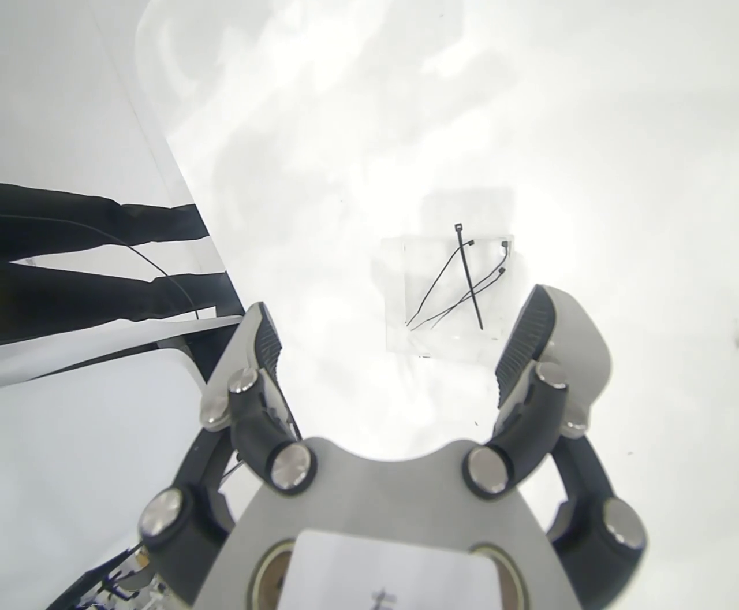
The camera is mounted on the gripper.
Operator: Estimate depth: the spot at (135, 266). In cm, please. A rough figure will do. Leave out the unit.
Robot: 155
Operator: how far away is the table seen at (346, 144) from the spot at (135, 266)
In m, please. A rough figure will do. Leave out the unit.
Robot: 2.00
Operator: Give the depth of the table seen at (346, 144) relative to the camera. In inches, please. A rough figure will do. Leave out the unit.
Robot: 9
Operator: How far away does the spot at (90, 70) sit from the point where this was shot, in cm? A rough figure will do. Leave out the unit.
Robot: 138
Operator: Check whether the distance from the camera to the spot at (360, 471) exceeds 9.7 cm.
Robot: No
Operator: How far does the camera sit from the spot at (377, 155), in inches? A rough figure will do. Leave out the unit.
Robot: 9
